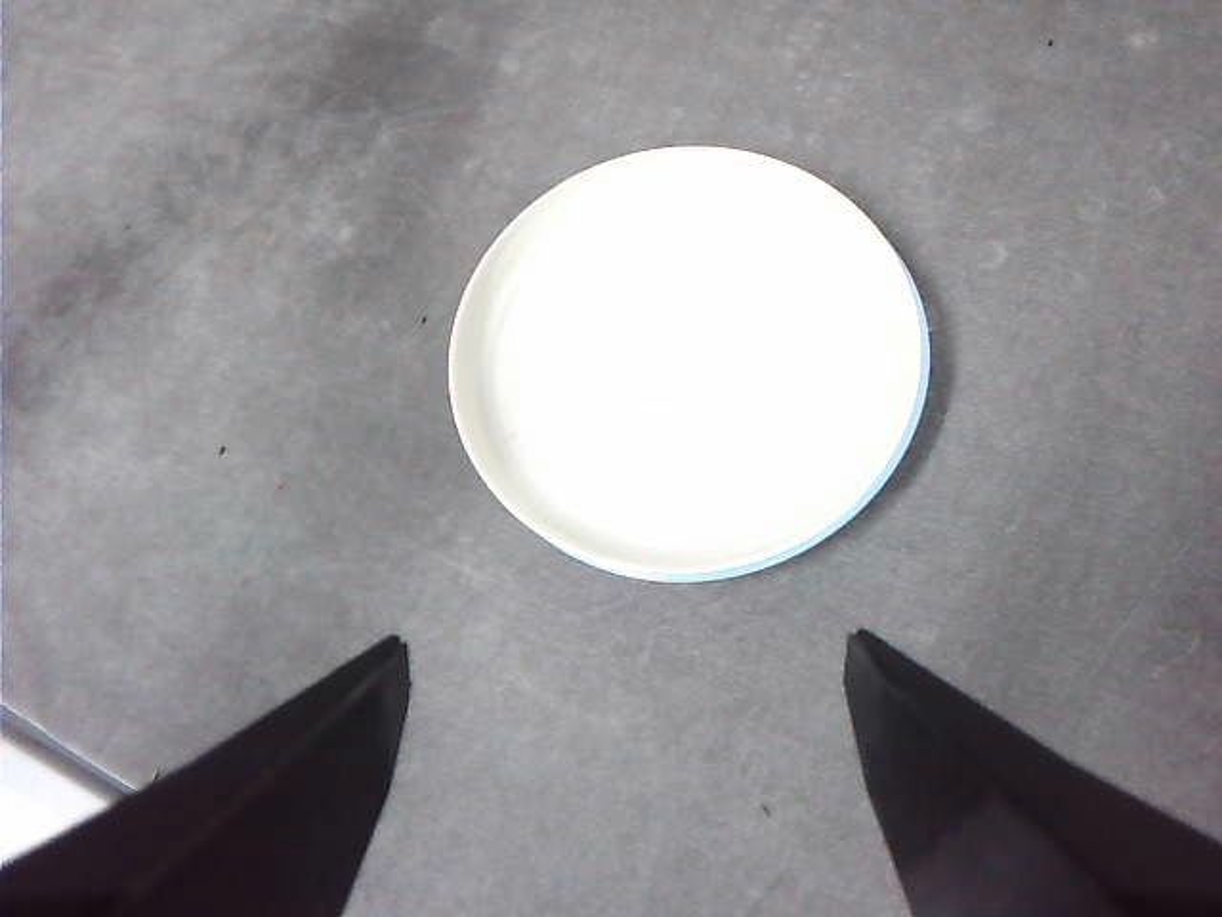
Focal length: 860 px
Give the depth of the white plate at (688,352) relative to the camera. A rough figure will do. 40 centimeters
What does the white plate at (688,352) measure across? A rough figure will do. 20 centimeters
need width of the blue plate at (913,404)
A rough figure will do. 20 centimeters
